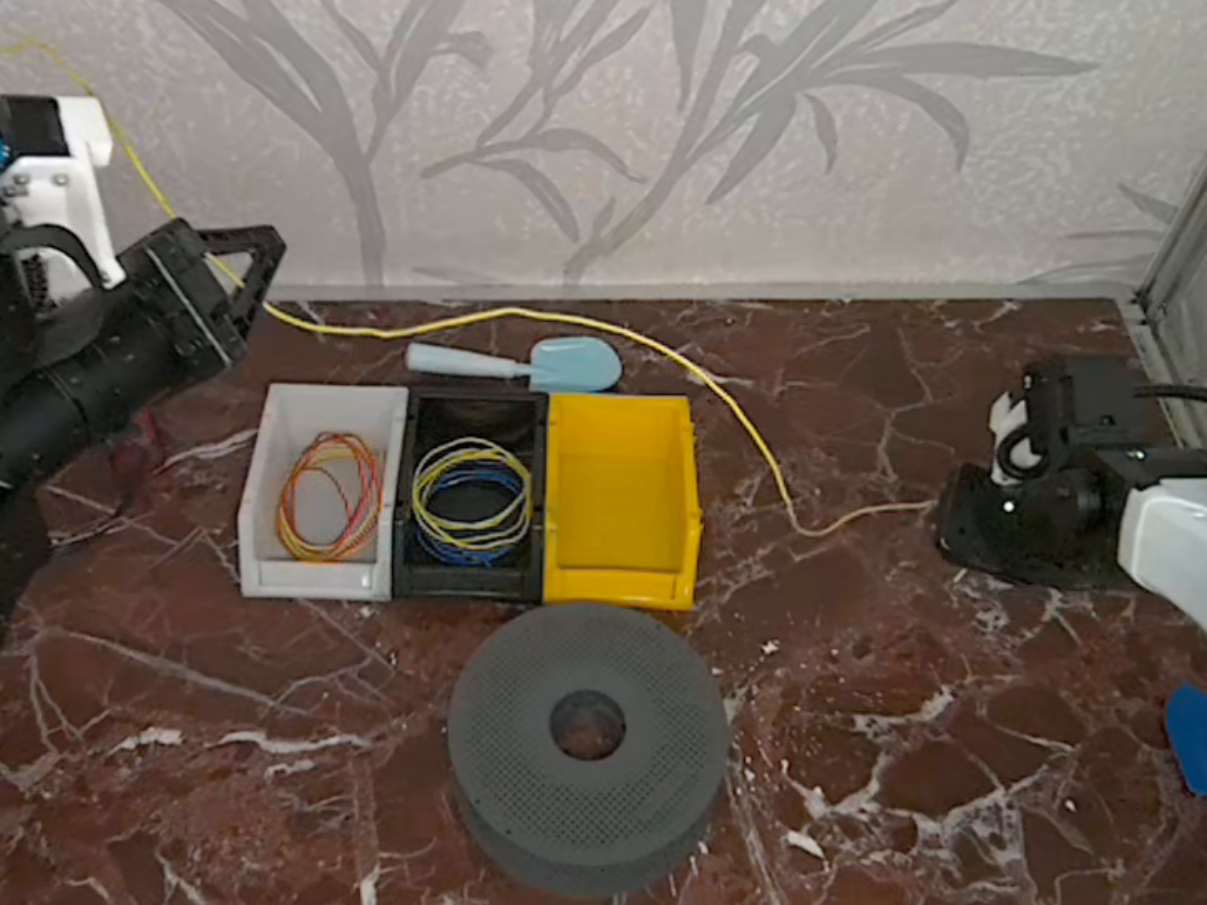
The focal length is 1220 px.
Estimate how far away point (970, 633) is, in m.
1.000
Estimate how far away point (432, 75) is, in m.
1.090
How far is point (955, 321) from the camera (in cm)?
122.7
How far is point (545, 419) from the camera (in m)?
1.045
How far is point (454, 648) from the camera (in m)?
0.990
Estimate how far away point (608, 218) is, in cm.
121.9
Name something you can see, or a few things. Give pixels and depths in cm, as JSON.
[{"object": "grey perforated cable spool", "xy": [661, 782], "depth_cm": 84.7}, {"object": "orange and red cable coil", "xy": [327, 505], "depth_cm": 101.3}, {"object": "white storage bin", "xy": [322, 495], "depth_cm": 103.9}, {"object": "black storage bin", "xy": [500, 414], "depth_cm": 108.1}]
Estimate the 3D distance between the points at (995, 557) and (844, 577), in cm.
20.3
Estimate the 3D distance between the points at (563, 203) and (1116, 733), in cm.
66.6
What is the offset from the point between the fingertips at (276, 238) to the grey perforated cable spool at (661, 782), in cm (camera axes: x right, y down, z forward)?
22.1, 34.7, 22.6
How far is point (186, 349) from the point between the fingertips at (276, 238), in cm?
10.3
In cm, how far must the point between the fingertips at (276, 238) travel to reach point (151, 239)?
10.8
